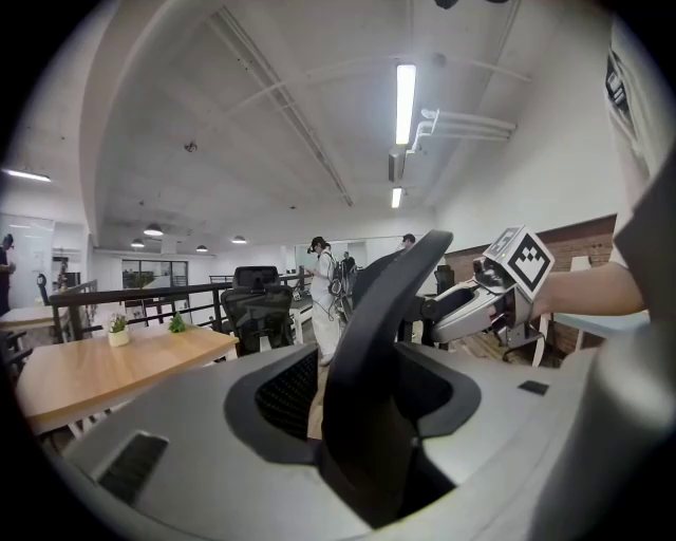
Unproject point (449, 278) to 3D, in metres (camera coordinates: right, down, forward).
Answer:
(2.151, 0.234, 3.029)

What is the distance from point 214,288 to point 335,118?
2817 millimetres

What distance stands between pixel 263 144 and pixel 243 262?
4617 mm

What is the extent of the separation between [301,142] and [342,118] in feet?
2.95

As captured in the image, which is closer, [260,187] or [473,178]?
[473,178]

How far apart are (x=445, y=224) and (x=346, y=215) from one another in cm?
308.4

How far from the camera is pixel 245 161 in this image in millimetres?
2645

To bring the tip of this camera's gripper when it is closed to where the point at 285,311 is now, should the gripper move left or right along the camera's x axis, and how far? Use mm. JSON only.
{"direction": "left", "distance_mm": 476}

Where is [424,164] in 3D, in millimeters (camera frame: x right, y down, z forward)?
(1527, -2058, 2675)

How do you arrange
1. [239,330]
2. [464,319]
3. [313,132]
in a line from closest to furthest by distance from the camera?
[464,319] → [239,330] → [313,132]

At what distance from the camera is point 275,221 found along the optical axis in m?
5.45

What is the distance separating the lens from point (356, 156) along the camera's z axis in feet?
9.37

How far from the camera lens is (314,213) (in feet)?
17.62

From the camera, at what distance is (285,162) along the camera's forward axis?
9.557 feet

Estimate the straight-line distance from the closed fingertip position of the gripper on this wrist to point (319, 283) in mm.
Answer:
1780

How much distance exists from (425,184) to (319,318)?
385.5cm

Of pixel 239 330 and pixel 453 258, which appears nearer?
pixel 239 330

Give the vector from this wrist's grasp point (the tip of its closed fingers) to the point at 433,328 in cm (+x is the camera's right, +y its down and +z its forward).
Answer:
(9.8, 2.1, 6.5)

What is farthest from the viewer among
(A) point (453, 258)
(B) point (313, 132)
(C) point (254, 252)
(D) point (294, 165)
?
(C) point (254, 252)

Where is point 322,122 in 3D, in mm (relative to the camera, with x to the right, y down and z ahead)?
(-376, -2220, 1917)

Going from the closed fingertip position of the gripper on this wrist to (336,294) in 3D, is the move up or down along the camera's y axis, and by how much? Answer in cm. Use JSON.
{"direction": "down", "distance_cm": 25.9}

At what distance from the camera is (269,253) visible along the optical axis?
5.46 meters

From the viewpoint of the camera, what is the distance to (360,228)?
5.18 m

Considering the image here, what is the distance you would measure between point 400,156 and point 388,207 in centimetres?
308.2

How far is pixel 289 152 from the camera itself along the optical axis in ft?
8.64

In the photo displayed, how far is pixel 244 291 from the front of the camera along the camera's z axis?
93.7 cm

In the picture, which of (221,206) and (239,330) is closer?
(239,330)
